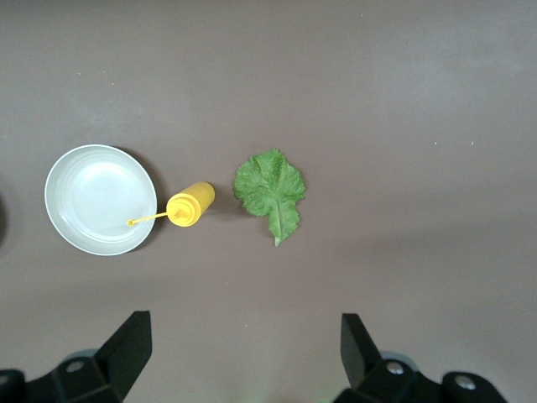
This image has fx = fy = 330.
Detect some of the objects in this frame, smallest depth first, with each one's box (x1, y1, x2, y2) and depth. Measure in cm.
1. yellow squeeze bottle: [128, 181, 215, 227], 44.0 cm
2. green leaf: [233, 149, 305, 246], 56.8 cm
3. white plate: [44, 144, 157, 255], 58.2 cm

